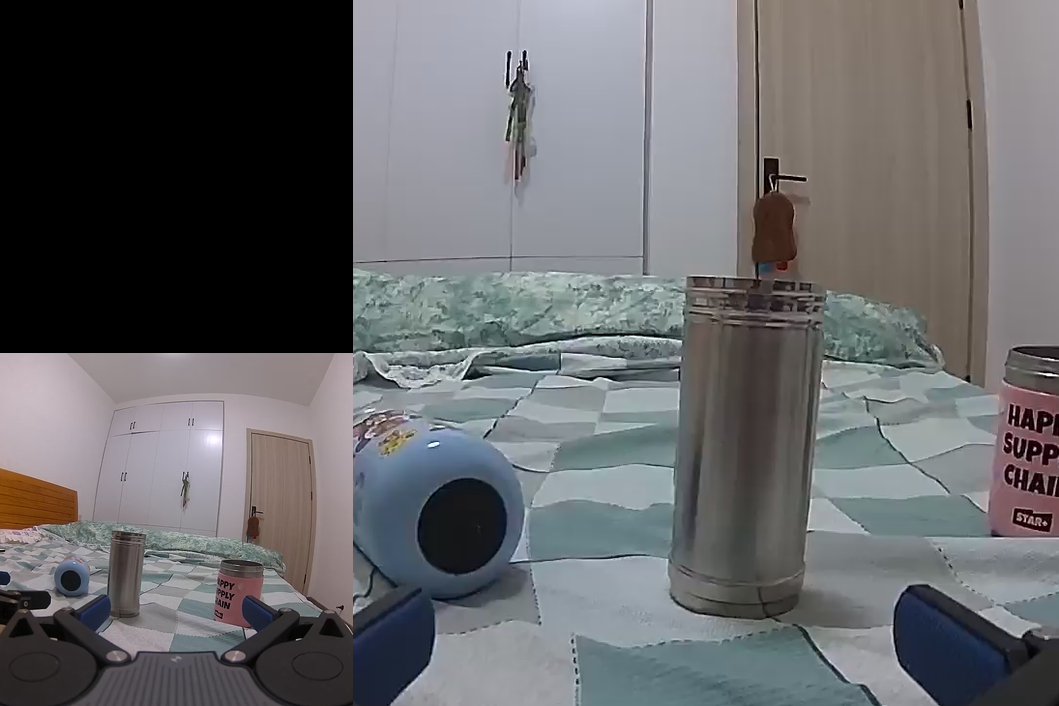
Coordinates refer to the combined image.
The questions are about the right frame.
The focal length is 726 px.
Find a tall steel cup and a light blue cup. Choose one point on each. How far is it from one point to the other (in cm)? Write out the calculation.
Tall steel cup: pixel (742, 446), depth ≈ 30.4 cm
Light blue cup: pixel (424, 509), depth ≈ 30.3 cm
Gap in the image plane ≈ 14.1 cm
Depth gap = 30.4 - 30.3 = 0.1 cm
Total distance = √(gap in the image plane² + depth gap²) = √(14.1² + 0.1²) = 14.1 cm
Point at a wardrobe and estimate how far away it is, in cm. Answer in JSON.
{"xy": [419, 59], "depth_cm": 213.5}
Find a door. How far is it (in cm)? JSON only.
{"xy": [863, 137], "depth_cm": 230.1}
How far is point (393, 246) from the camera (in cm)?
222.5
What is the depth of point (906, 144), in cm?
231.7
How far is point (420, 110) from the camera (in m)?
2.16
